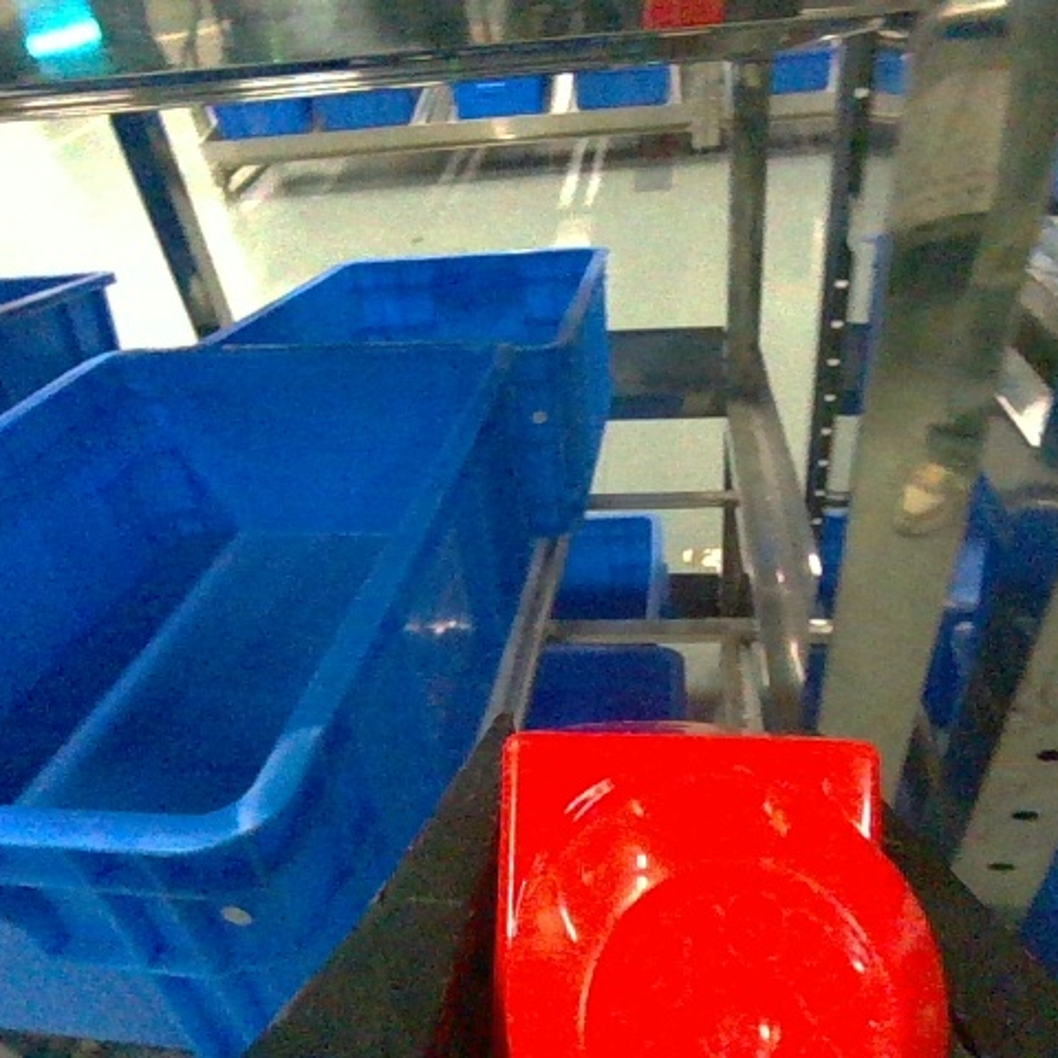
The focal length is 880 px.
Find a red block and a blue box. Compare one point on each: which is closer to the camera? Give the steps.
Red block: pixel (706, 902), depth ≈ 6.6 cm
Blue box: pixel (541, 303), depth ≈ 104.6 cm
Depths: 6.6 < 104.6
Answer: red block
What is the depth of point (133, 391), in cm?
67.4
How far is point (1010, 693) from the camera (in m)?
0.377
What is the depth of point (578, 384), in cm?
74.1
